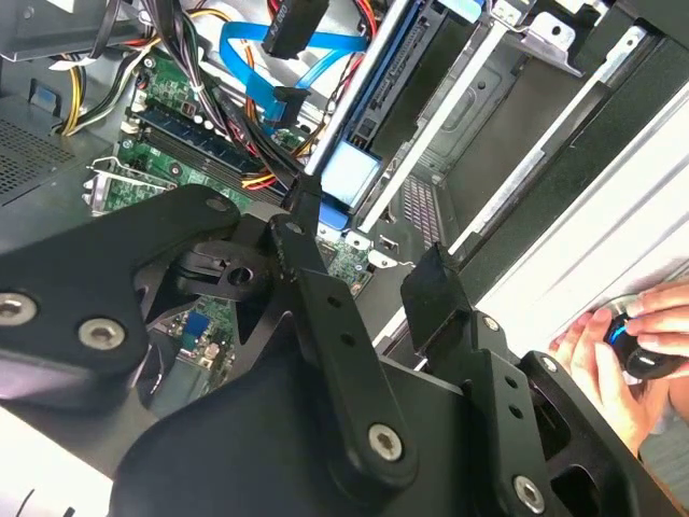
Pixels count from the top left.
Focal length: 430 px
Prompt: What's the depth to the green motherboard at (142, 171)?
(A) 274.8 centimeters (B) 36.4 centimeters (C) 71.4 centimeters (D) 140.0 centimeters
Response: B

